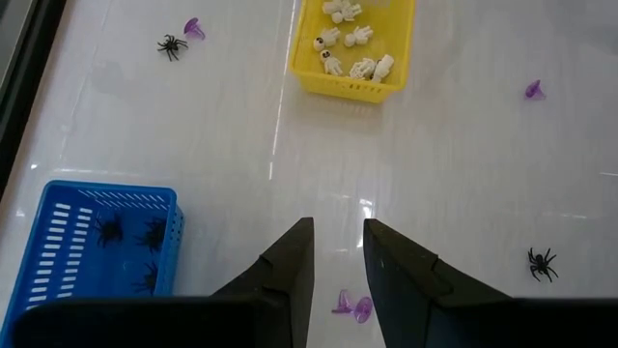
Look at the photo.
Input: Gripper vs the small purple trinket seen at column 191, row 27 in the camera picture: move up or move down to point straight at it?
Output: up
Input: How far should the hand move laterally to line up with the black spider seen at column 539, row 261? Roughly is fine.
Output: right 217 mm
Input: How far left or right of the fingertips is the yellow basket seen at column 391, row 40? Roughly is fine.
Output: right 79 mm
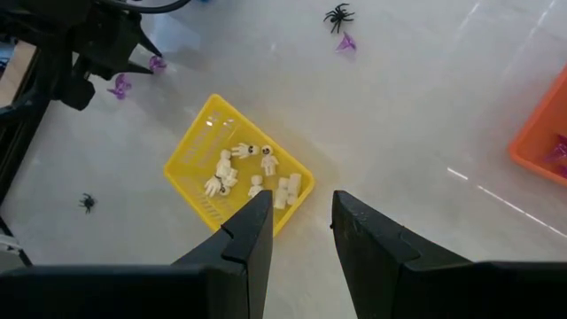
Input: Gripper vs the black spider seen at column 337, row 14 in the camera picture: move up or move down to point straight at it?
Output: up
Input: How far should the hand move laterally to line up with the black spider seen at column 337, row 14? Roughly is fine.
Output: right 51 mm
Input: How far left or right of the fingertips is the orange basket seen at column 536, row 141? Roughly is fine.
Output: right 198 mm
